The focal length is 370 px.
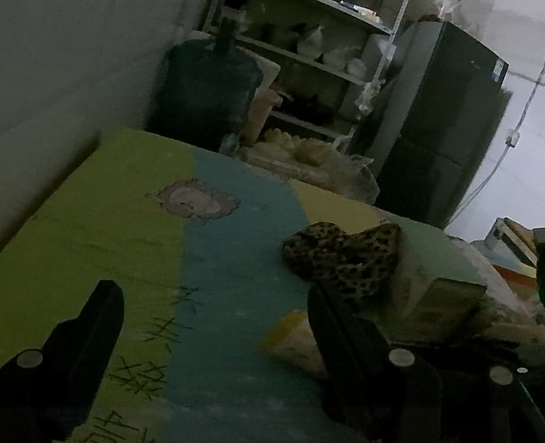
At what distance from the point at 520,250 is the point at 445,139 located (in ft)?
3.24

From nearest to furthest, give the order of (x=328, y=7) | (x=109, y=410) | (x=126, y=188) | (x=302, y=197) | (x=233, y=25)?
(x=109, y=410) → (x=126, y=188) → (x=302, y=197) → (x=233, y=25) → (x=328, y=7)

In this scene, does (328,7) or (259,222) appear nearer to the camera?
(259,222)

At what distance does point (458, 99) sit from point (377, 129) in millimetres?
551

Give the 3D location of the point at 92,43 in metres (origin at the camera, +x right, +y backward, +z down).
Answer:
(-0.166, -0.281, -0.167)

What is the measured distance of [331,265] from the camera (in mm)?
298

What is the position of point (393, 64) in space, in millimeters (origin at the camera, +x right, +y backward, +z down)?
(817, -2120, -993)

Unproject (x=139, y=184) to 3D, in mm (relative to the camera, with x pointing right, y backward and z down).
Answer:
(-126, -328, -35)

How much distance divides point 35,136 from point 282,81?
201.9cm

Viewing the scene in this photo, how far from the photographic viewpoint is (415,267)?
0.871ft

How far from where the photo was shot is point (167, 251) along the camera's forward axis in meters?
0.26

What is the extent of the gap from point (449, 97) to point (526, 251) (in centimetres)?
106.9

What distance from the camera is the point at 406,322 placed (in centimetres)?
26.1

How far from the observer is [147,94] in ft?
2.40

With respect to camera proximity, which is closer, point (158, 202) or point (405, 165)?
point (158, 202)

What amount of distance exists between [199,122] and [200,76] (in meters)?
0.13

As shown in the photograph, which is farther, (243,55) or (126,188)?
(243,55)

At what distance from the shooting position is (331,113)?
2060 millimetres

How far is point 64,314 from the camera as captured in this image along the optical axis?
17.5 centimetres

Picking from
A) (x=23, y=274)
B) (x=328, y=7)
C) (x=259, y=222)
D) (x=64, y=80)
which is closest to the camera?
(x=23, y=274)

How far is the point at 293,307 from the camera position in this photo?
0.26 metres

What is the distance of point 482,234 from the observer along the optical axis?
6.666 ft

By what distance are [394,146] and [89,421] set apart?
6.732 ft
